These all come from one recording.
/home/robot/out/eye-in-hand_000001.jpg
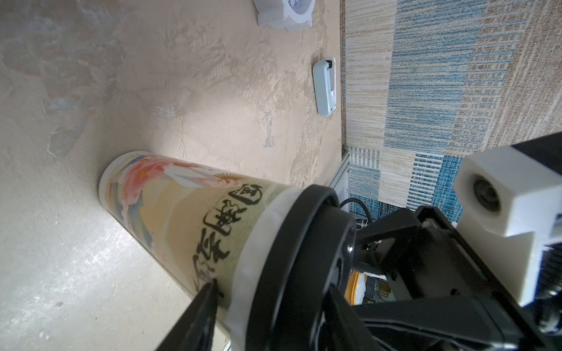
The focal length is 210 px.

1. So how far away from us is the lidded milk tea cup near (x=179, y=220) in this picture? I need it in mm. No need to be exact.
108 mm
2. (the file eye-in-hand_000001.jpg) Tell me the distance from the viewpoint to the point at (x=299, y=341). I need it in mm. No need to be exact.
78 mm
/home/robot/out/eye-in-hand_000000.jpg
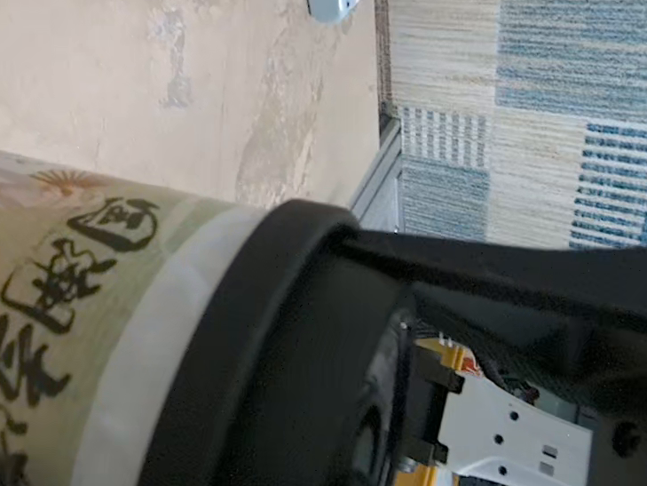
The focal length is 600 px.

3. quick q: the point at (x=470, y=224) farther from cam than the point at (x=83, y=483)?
yes
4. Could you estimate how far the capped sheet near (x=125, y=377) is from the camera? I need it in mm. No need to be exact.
85 mm
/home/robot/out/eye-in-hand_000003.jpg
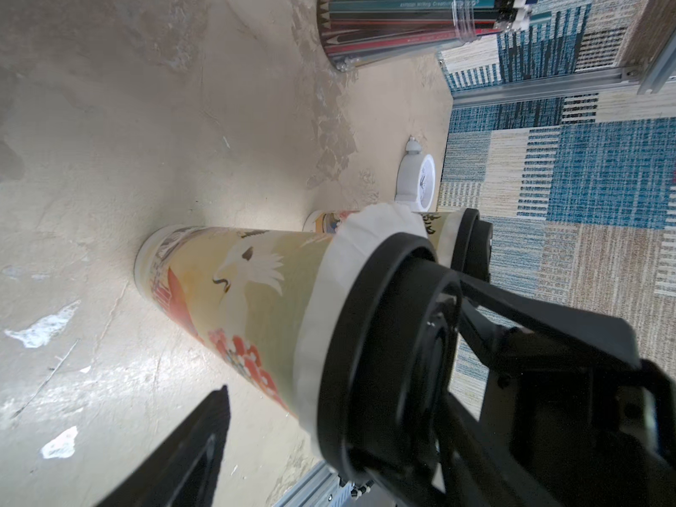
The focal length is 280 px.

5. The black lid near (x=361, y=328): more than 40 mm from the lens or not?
yes
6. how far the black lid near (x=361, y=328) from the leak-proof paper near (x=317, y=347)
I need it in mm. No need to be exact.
15 mm
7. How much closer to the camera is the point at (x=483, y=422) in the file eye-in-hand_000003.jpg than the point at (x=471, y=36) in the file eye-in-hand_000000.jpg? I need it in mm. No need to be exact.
485 mm
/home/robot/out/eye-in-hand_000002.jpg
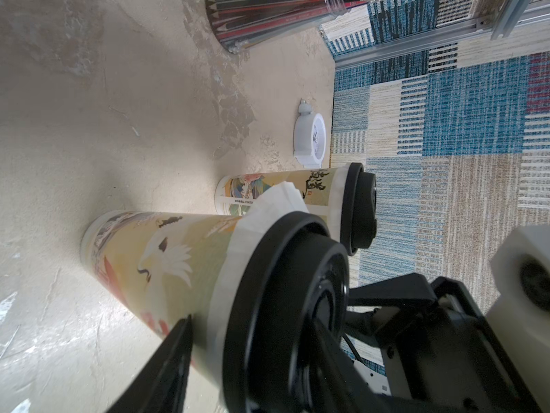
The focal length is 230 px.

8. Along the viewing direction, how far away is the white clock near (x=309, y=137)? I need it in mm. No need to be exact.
485 mm
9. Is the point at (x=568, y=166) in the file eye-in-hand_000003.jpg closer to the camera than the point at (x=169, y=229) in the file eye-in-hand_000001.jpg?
no
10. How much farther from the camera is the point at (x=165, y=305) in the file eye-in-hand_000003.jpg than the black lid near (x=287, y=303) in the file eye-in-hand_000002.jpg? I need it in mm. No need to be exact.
81 mm
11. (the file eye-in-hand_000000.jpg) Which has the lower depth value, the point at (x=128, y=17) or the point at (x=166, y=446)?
the point at (x=166, y=446)
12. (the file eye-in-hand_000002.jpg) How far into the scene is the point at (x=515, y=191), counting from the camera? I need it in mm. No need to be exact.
627 mm
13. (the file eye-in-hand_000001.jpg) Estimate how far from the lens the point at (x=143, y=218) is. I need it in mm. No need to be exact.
126 mm
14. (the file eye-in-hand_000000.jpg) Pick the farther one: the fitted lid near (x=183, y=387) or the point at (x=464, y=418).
the point at (x=464, y=418)
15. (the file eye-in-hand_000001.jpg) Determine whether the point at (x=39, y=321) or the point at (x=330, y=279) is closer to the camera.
the point at (x=330, y=279)
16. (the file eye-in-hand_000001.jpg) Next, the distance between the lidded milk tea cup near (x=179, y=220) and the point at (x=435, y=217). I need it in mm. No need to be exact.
190 mm
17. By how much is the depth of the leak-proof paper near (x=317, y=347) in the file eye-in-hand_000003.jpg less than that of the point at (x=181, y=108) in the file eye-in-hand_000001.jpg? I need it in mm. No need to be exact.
112 mm
